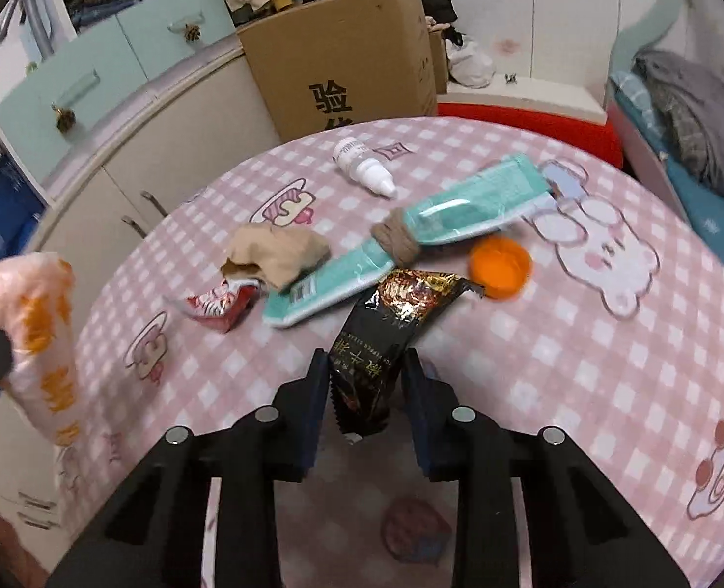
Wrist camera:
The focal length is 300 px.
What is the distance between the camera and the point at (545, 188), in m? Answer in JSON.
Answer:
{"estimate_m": 0.115}
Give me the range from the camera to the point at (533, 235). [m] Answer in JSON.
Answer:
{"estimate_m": 0.148}
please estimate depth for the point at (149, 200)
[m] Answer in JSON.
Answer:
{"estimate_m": 0.522}
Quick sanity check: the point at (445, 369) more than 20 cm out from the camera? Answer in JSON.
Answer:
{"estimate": false}
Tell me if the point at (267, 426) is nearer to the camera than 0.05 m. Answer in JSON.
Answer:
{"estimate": false}
